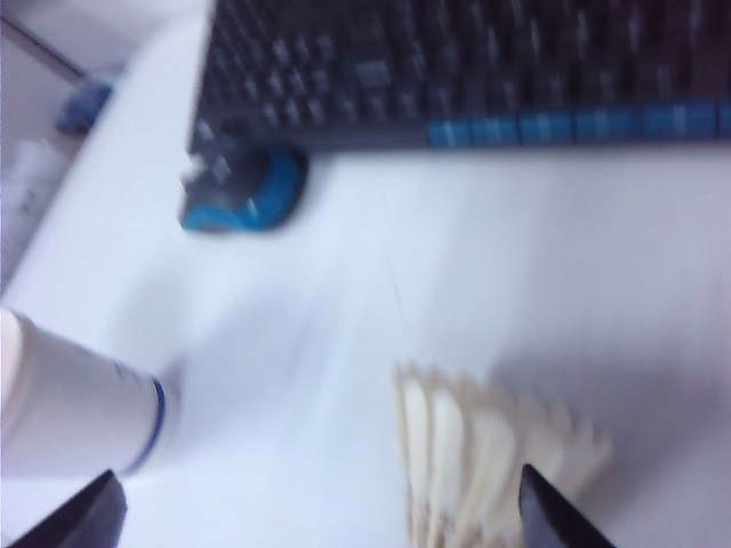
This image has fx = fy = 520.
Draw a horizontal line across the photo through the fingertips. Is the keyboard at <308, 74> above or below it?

Above

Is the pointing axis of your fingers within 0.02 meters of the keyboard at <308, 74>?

Nope

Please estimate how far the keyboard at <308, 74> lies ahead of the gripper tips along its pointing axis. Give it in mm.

263

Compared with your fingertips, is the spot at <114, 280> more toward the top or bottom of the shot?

Top

